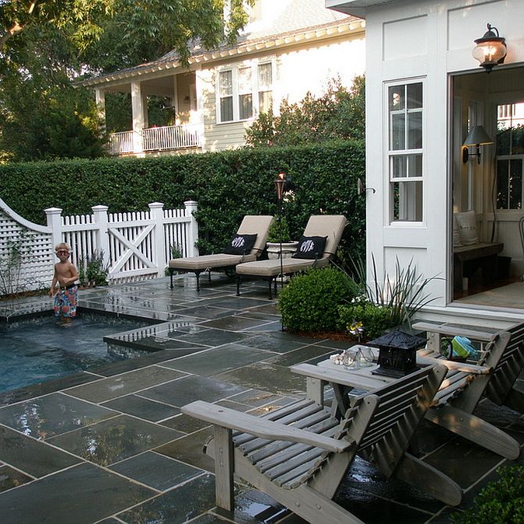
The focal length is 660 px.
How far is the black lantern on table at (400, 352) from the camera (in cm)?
372.3
